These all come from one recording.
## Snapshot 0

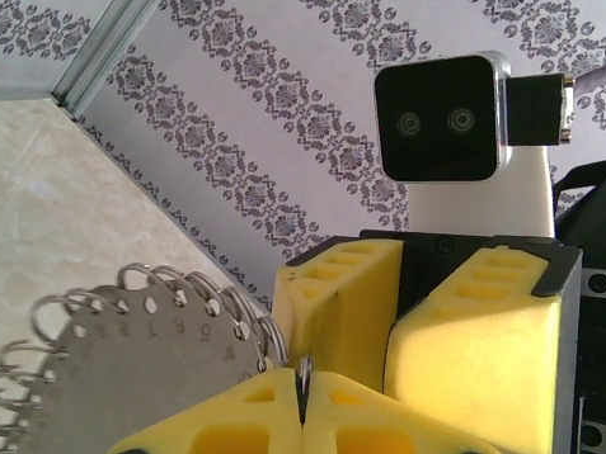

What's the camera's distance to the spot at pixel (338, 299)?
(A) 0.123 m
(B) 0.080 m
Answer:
A
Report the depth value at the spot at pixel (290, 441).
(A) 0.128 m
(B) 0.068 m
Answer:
B
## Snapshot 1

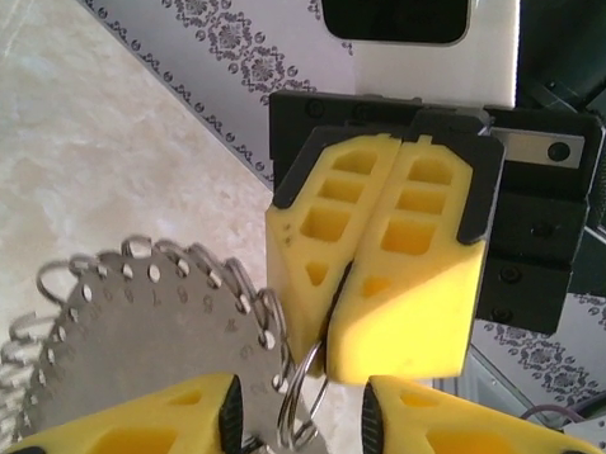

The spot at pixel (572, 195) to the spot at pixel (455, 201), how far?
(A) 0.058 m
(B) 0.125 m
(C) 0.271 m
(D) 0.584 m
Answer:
A
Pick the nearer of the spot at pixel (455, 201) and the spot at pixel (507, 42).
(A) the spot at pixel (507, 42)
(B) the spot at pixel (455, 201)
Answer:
B
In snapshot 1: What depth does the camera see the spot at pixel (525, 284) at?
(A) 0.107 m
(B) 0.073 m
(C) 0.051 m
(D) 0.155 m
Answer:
D
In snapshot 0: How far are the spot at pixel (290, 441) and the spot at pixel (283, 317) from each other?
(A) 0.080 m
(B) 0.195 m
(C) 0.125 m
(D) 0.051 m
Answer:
D
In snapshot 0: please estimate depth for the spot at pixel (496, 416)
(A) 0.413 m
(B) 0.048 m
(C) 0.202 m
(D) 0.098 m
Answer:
D
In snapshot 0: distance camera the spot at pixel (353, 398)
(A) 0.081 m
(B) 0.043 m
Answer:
A
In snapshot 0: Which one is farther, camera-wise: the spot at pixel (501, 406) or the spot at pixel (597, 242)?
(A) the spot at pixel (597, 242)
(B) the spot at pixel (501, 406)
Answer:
A
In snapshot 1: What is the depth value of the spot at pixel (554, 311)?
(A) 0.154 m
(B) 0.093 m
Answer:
A
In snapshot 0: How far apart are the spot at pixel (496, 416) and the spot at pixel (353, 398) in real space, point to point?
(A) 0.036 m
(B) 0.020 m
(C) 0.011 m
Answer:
A
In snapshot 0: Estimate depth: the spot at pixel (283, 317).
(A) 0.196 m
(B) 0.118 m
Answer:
B
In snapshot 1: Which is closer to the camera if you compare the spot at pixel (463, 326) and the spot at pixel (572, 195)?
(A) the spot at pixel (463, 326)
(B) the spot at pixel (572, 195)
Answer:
A
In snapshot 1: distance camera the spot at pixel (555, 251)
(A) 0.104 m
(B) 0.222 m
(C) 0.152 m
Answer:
C
